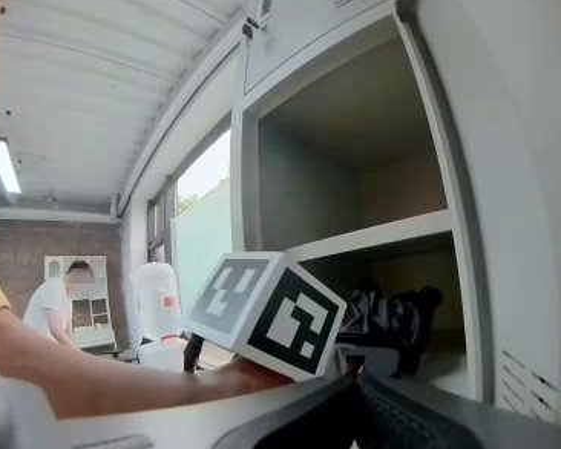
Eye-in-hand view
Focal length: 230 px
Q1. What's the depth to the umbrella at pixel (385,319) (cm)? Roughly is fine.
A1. About 23 centimeters from the camera.

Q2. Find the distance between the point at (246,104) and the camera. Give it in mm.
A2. That's 343 millimeters.

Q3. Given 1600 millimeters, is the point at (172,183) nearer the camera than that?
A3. No

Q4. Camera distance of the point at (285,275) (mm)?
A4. 151 millimeters.

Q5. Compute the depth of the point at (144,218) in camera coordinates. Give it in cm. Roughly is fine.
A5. Roughly 323 centimeters.

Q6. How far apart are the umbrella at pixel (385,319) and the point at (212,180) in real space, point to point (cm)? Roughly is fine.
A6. Around 204 centimeters.

